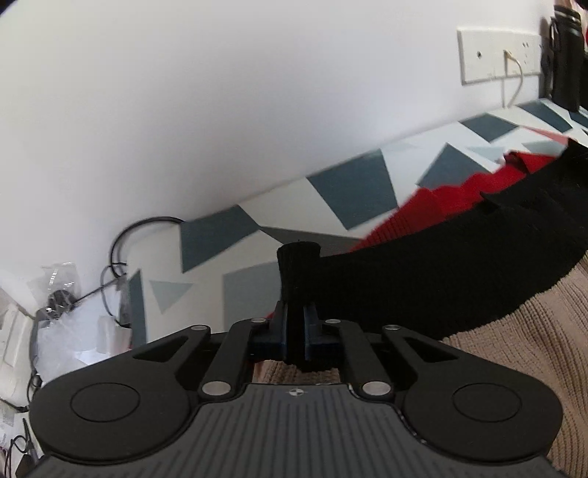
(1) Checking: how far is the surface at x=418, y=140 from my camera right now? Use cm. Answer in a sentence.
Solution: The surface at x=418, y=140 sits about 39.6cm away.
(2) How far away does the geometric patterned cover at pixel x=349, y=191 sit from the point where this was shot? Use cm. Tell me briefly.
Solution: Looks like 36.4cm.
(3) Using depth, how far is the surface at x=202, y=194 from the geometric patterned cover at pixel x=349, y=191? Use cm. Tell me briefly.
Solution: About 20.5cm apart.
